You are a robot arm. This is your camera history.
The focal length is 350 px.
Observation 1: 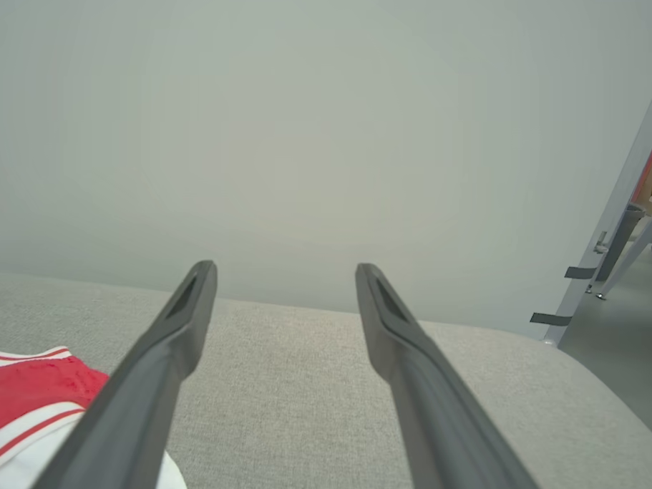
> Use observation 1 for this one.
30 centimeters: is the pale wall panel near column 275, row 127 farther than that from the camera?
Yes.
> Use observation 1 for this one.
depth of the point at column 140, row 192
57.2 centimeters.
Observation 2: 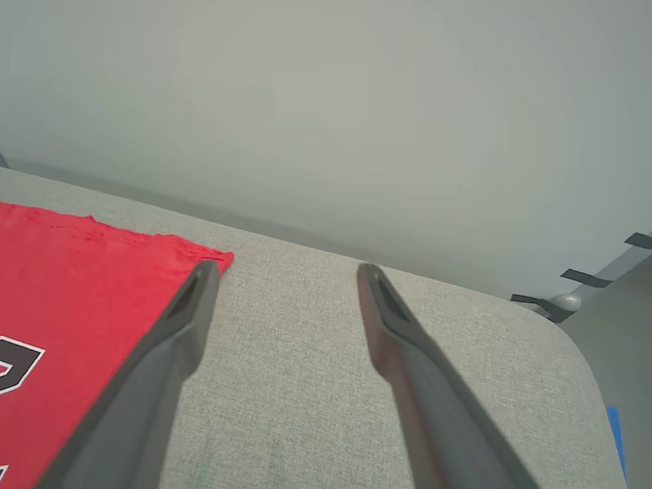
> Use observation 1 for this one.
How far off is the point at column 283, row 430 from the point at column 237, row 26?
Looks like 49.2 centimeters.
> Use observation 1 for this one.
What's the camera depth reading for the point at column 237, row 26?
46.5 centimeters, roughly.
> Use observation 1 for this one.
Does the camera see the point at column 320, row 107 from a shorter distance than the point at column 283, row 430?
No.
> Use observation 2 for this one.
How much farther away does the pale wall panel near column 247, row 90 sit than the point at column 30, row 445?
Around 22.3 centimeters deeper.
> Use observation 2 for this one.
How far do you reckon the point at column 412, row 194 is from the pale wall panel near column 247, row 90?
~26.3 centimeters
